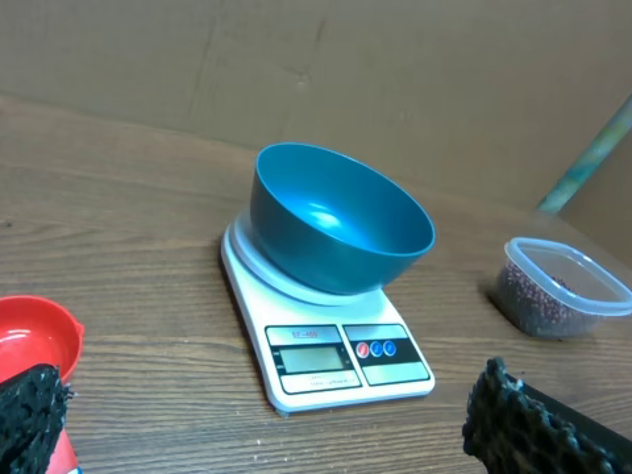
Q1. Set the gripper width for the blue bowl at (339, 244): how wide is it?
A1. 13.4 centimeters

